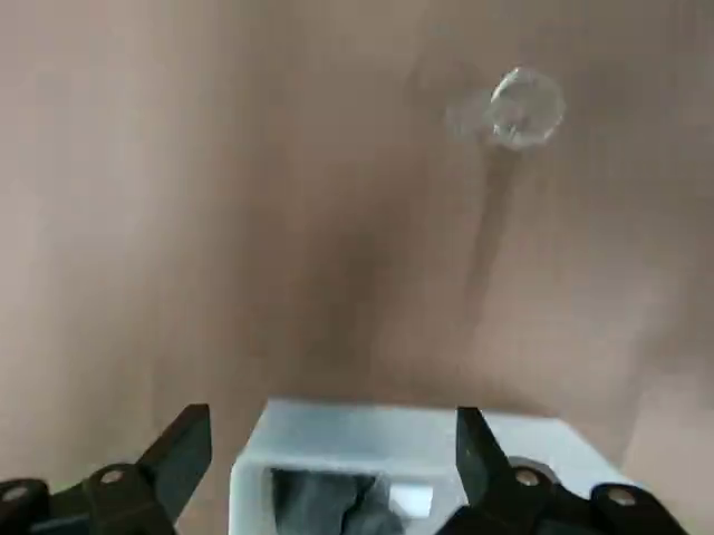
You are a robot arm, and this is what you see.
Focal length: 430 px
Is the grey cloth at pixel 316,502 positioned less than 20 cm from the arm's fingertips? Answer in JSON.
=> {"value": false}
